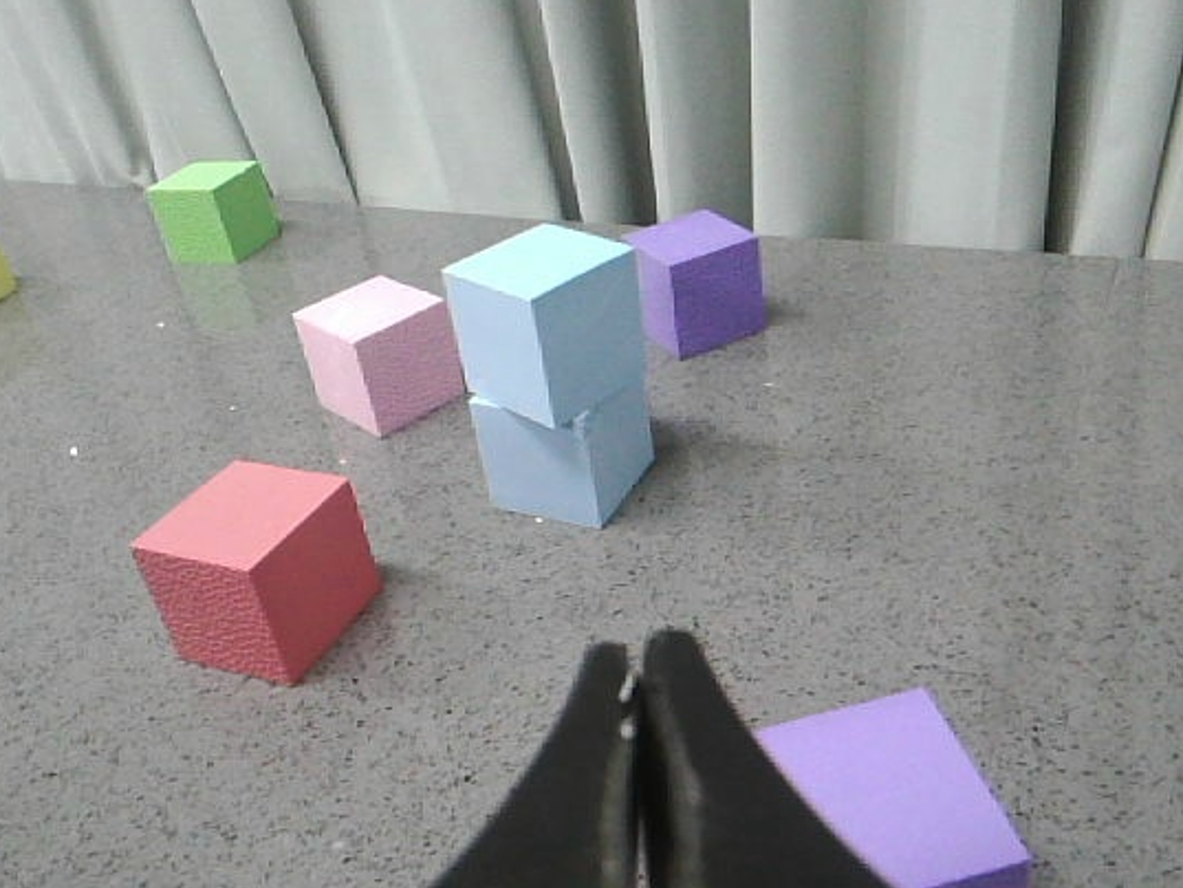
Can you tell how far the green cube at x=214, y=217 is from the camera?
81.9 cm.
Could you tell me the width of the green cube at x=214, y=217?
8.5 cm.
